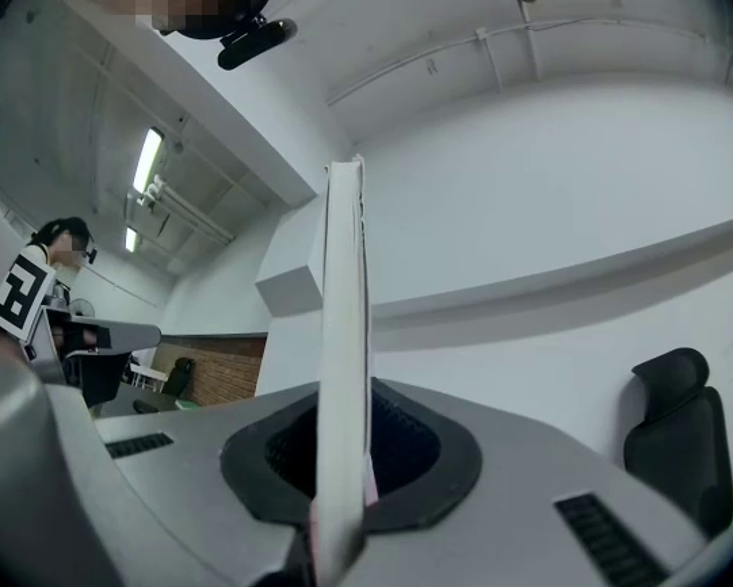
distant one of the spot at (231, 220), the spot at (491, 241):
the spot at (231, 220)
more distant of the spot at (378, 140) / the spot at (258, 209):
the spot at (258, 209)
direct distance the spot at (491, 241)–the spot at (258, 209):
271 centimeters
the spot at (515, 357) distance from viewpoint:
59 centimeters
the spot at (202, 288) z distance from camera:
242 centimeters
